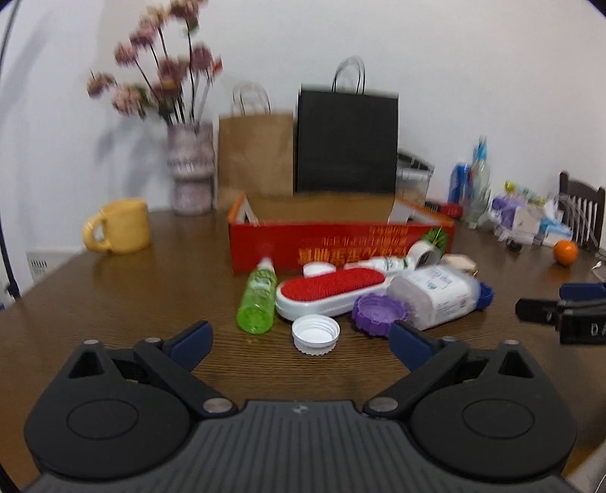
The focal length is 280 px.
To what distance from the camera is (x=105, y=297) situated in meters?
0.291

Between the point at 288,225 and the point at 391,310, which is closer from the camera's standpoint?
the point at 391,310

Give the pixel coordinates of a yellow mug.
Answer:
(119,228)

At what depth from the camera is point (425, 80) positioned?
0.692 metres

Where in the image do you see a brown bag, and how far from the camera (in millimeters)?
(256,156), 703 millimeters

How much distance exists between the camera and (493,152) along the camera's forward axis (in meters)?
0.771

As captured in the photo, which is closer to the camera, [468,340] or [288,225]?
[468,340]

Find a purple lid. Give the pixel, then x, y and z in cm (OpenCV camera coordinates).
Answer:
(381, 314), at (7.3, 5.7, 25.0)

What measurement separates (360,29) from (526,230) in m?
0.732

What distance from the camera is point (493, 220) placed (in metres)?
0.615

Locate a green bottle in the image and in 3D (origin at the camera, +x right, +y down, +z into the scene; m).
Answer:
[258, 300], at (-0.040, 0.043, 0.255)

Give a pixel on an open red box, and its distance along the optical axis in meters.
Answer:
(341,243), 0.360 meters

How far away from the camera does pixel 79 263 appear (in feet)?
1.237

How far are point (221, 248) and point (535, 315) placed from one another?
1.452 ft

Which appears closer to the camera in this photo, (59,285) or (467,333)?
(467,333)

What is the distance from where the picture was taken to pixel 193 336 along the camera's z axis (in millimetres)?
118

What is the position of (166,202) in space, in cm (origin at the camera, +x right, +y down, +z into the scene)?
(-41.7, -15.6, 79.3)

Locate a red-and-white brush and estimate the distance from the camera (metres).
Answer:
[330, 292], 0.271 metres

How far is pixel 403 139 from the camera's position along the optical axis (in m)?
0.762

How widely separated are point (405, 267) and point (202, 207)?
1.828 ft

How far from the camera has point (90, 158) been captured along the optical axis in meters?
0.723

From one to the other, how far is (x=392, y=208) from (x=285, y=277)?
0.332 meters

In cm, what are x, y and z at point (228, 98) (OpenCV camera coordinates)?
(-20.9, -43.7, 69.9)
